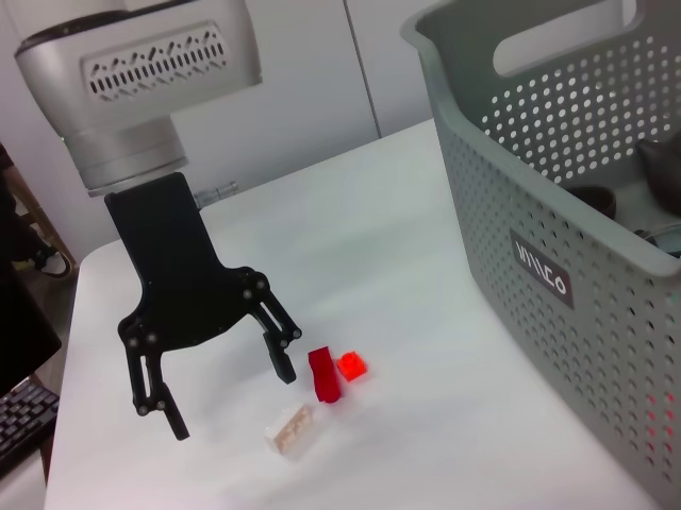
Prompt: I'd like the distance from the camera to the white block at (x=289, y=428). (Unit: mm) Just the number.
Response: 401

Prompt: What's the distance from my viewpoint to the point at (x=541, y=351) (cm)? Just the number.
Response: 36.2

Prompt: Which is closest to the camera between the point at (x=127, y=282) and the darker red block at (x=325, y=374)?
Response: darker red block at (x=325, y=374)

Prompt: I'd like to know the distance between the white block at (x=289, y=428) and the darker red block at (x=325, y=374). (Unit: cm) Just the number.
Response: 4.6

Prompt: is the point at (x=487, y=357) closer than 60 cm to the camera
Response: yes

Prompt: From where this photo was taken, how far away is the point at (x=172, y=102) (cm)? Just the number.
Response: 30.3

